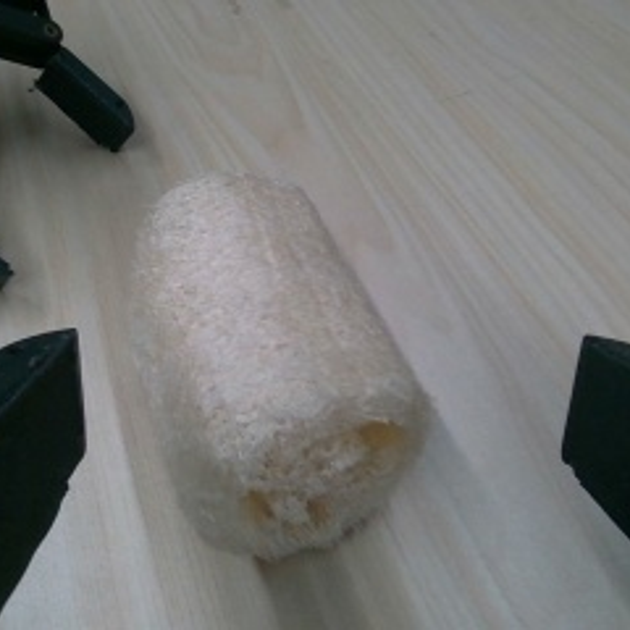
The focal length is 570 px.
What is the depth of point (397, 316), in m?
0.196
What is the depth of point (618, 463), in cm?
8.3
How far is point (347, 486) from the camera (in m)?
0.136
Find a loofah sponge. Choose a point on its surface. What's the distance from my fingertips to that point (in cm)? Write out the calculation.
Where the fingertips would meet: at (311, 358), depth ~ 11.2 cm
Loofah sponge: at (292, 405), depth ~ 11.3 cm
Ahead = object depth - fingertip depth = 11.3 - 11.2 = 0.1 cm
Right of the fingertips ~ -0.4 cm
Down from the fingertips ~ 0.9 cm
Straight-line distance = sqrt(ahead**2 + right**2 + down**2) = sqrt(0.1**2 + (-0.4)**2 + 0.9**2) = 1.0 cm
